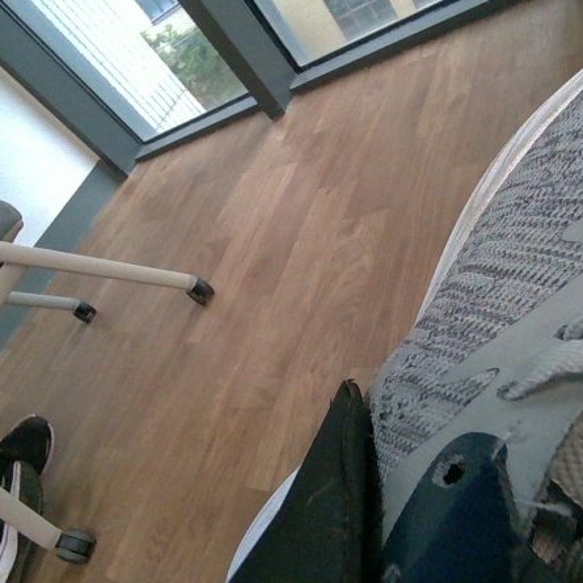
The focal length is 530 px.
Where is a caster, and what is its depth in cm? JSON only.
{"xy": [76, 543], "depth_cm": 82.9}
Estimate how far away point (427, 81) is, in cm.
118.1
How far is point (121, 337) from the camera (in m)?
1.252
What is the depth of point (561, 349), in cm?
7.1
